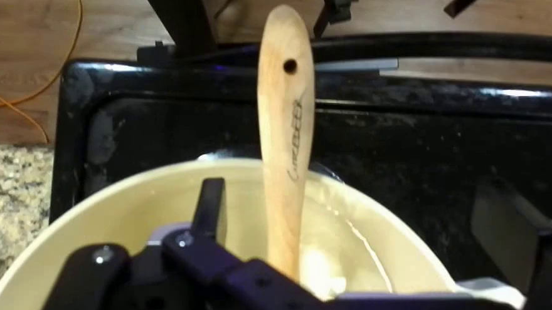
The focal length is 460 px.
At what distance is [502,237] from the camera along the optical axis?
14.4cm

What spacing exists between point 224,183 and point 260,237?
153mm

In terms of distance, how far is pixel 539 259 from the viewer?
12.6 centimetres

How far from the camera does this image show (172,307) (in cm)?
11.6

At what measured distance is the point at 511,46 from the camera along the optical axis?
42.1 centimetres

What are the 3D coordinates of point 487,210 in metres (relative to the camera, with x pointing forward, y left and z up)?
(0.153, -0.069, -0.018)

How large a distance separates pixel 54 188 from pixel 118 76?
91 mm

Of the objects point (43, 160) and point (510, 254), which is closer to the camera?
point (510, 254)

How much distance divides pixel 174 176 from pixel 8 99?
1219 mm

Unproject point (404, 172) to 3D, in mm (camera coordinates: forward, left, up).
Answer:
(343, -95, -13)

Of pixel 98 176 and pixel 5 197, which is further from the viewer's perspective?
pixel 5 197

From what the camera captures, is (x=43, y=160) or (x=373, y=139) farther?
(x=43, y=160)

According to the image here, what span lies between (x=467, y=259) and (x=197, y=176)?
0.231 m

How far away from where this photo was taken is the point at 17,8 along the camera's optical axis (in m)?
1.224

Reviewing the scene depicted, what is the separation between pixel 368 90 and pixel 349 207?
5.38 inches

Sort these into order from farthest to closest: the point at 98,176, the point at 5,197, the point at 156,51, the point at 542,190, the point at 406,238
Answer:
1. the point at 156,51
2. the point at 5,197
3. the point at 542,190
4. the point at 98,176
5. the point at 406,238

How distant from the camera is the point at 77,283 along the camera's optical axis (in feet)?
0.316

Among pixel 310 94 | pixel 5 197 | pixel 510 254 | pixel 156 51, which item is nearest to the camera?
pixel 510 254

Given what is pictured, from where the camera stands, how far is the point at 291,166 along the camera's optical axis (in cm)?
18.1

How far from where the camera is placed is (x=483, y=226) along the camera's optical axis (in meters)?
0.156

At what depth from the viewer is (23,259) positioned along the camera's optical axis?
202 millimetres

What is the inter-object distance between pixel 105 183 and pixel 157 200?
113 mm

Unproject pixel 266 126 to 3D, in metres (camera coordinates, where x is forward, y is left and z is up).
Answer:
(0.177, 0.004, 0.011)
